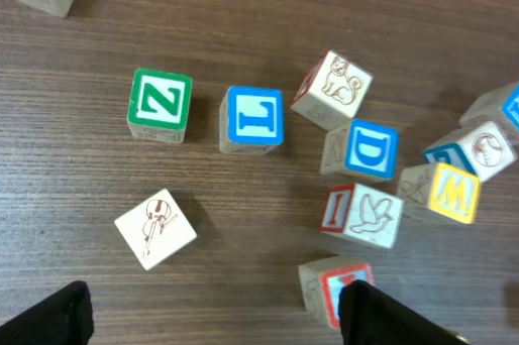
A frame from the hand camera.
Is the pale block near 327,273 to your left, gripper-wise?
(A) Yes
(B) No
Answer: (B)
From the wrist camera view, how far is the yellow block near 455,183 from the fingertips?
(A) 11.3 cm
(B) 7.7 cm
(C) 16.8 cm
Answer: (C)
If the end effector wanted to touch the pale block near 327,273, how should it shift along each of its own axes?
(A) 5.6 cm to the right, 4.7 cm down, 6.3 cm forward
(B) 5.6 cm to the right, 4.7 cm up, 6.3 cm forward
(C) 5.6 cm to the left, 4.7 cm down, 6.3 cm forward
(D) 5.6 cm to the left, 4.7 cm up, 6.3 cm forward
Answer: (A)
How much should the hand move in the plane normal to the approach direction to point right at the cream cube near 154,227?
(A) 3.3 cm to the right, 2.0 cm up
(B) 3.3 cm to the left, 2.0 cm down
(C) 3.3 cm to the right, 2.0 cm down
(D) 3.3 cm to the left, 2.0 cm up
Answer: (B)
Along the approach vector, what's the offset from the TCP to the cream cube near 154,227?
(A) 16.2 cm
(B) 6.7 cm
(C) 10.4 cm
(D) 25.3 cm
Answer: (B)
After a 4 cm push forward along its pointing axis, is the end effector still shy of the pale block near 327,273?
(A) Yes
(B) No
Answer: (A)
